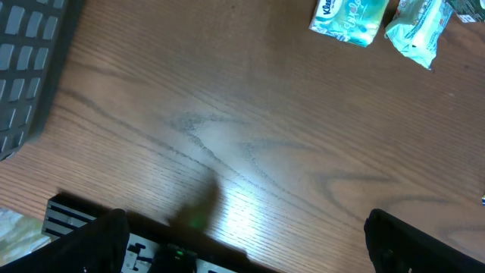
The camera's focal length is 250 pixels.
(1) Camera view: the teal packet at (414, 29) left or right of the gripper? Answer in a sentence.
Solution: Compared with the jaws, the teal packet at (414, 29) is off to the right.
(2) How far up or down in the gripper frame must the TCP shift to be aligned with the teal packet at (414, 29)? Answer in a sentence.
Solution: To line the gripper up with the teal packet at (414, 29) in its own frame, it must move 6.1 centimeters up.
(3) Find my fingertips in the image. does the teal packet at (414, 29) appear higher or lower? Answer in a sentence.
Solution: The teal packet at (414, 29) is higher in the image.
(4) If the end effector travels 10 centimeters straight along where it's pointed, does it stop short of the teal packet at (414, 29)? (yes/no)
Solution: yes
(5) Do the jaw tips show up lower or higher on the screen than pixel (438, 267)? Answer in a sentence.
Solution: In the photo, the jaw tips appear higher than pixel (438, 267).
